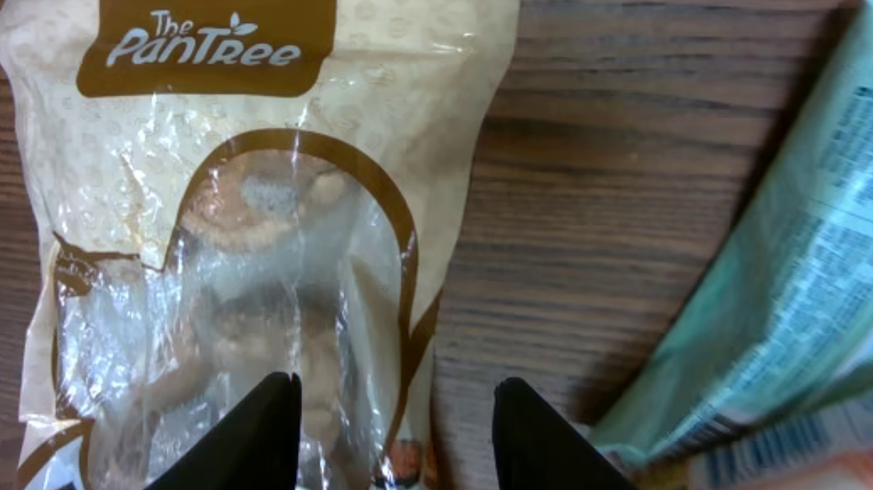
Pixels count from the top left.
**Question:** To get the tool pointing straight at the teal packet, which way do I go and by how much in inches? Answer in JSON. Use signs: + is right and up.
**Answer:** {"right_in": 3.3, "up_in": 0.2}

**Question:** how far till the fingertips are even with the teal packet
Report lengths in inches. Answer in JSON.
**Answer:** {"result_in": 0.8}

